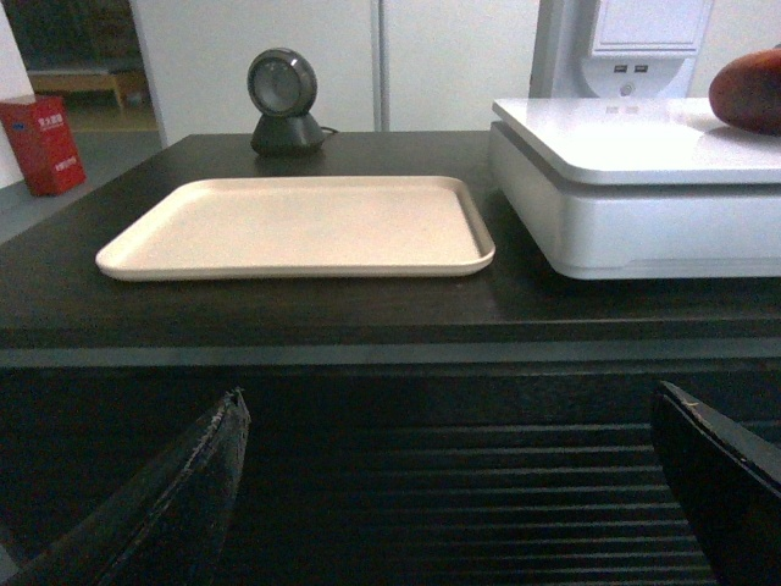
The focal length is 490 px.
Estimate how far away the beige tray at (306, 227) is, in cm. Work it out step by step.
True size ≈ 30.5 cm
Edges: (123, 230), (484, 225)
Size in pixels = √((484 − 123)² + (230 − 225)²) = 361 px
Distance from the camera = focal length × true size / size in pixels = 490 × 30.5 / 361 = 41.4 cm
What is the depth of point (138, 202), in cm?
52.3
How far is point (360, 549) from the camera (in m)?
0.40
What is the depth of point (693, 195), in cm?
29.4
